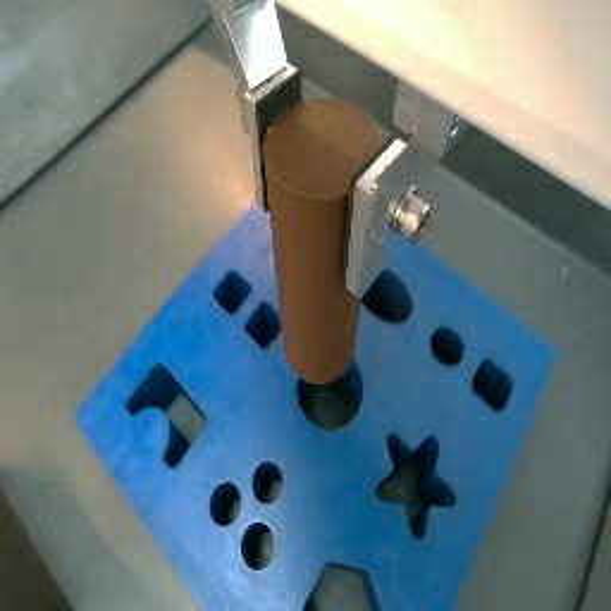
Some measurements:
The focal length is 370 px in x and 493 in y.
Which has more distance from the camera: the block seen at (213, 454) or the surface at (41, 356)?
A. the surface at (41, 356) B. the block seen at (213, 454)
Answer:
A
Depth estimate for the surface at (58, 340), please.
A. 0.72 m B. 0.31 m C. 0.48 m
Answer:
B
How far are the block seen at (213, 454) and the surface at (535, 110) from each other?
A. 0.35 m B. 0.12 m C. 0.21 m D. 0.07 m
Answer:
C
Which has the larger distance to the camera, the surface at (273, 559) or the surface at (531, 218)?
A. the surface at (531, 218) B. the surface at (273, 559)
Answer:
A
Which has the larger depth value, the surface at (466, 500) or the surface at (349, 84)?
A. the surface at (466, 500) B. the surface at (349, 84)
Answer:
B
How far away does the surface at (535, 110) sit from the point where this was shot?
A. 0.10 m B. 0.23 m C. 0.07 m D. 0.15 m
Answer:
C
